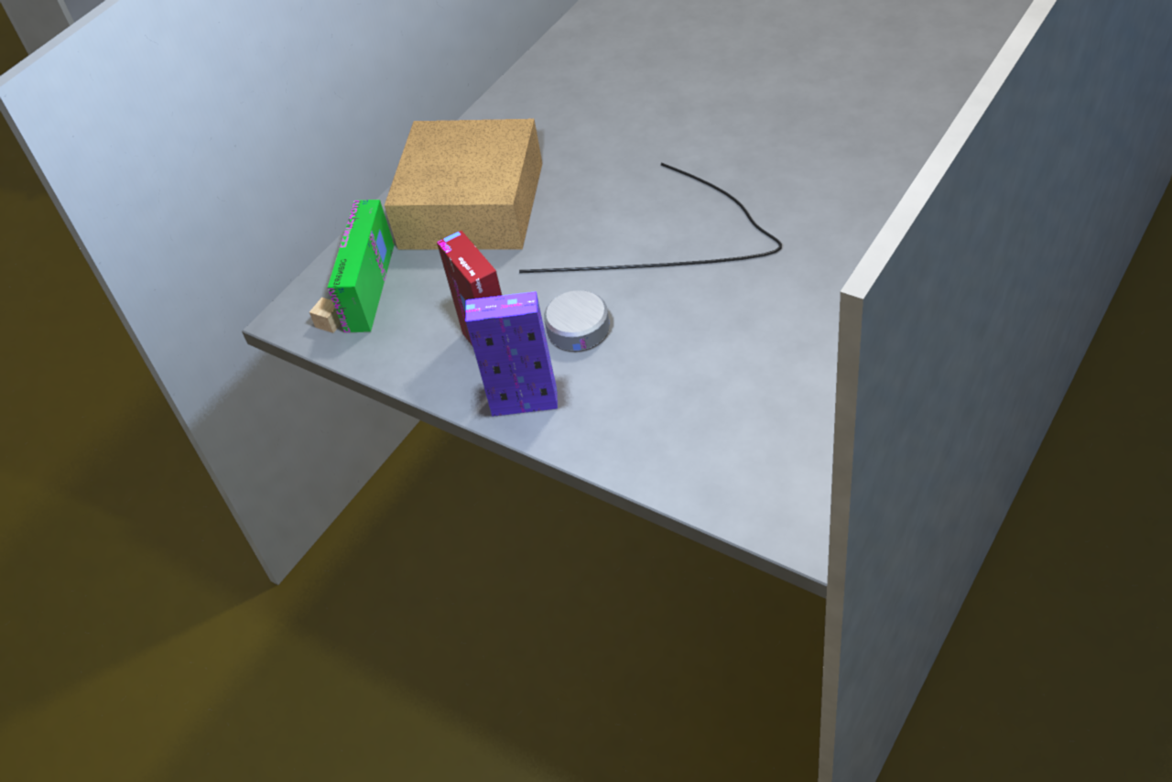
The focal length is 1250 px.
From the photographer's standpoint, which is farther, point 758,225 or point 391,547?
point 391,547

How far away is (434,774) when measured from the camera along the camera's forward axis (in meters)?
2.20

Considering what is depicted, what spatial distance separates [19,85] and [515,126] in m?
0.67

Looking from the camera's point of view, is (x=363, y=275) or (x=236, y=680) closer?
(x=363, y=275)

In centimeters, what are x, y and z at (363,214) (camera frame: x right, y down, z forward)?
(-31.2, -24.6, 174.7)

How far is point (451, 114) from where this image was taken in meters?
2.47

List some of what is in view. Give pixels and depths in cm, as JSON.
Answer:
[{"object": "can", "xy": [577, 320], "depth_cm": 163.6}, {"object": "box", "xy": [361, 266], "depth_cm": 168.1}]

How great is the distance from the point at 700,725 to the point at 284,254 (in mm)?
1106

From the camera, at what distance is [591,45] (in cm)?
210.7

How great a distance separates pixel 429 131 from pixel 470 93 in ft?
2.20

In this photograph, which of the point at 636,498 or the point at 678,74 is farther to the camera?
the point at 678,74

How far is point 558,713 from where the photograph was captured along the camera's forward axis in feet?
7.39

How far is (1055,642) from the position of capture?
2226 millimetres

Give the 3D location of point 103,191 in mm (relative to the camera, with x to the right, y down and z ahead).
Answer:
(-701, -289, 1813)

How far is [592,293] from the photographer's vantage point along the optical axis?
1.67 meters

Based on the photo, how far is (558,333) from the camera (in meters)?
1.63

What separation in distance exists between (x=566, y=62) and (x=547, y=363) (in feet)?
2.50

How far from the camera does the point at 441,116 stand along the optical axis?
244.4cm
